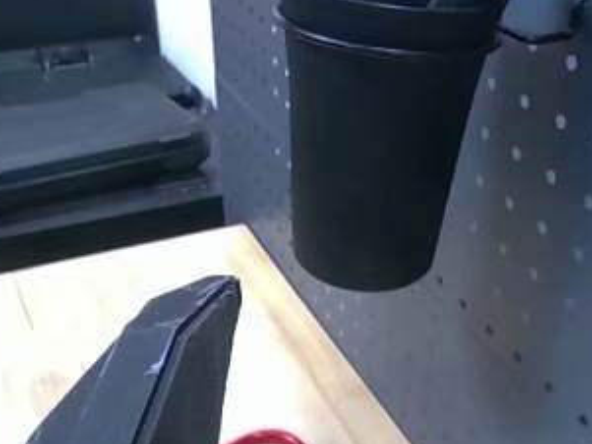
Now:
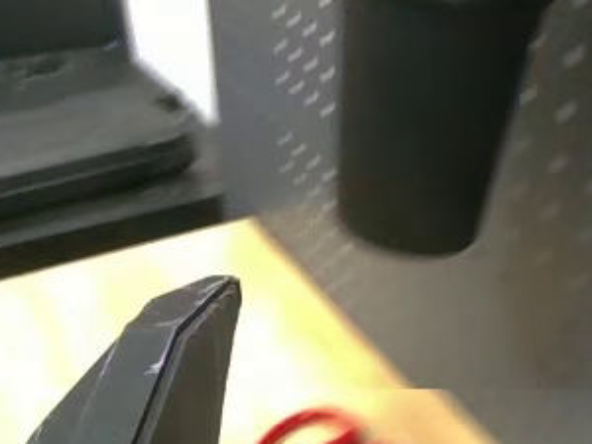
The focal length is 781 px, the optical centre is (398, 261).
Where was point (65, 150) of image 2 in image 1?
[80, 143]
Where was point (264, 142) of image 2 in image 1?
[259, 151]
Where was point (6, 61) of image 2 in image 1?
[35, 50]
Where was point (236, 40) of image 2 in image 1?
[237, 50]
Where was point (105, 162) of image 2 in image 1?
[117, 157]
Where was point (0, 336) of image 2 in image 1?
out of view
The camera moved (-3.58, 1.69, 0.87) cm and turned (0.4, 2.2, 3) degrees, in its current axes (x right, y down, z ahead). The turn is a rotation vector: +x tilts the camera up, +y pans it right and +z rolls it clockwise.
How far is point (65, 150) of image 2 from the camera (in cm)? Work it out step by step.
Match in image 1: (80, 143)
Lens distortion: small
With the camera's turn undone = (80, 143) rotated by (-0.4, -2.2, -3) degrees = (39, 164)
Parallax in x = 39 - 65 = -26 px
Pixels from centre = 39 - 398 = -359 px
Depth = (focal length * move right - pixels from centre * move ahead) / parallax = (781 * (-3.58) - (-359) * 0.87) / (-26) = (-2795.98 - (-312.33)) / (-26) = -2483.65 / (-26) = 95.5 cm
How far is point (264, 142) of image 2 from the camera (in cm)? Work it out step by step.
Match in image 1: (259, 151)
Lens distortion: small
With the camera's turn undone = (259, 151) rotated by (-0.4, -2.2, -3) degrees = (223, 164)
Parallax in x = 223 - 264 = -41 px
Pixels from centre = 223 - 398 = -175 px
Depth = (focal length * move right - pixels from centre * move ahead) / parallax = (781 * (-3.58) - (-175) * 0.87) / (-41) = (-2795.98 - (-152.25)) / (-41) = -2643.73 / (-41) = 64.5 cm
